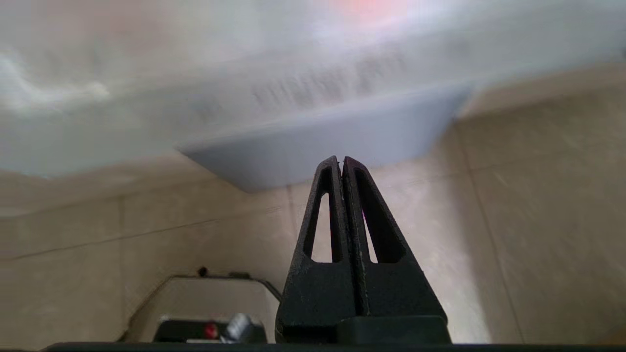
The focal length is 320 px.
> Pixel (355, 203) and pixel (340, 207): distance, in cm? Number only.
0.5
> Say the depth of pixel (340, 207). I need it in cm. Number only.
9.5
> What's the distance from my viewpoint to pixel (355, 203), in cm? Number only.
9.4
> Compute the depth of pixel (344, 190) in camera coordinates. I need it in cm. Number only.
10.4
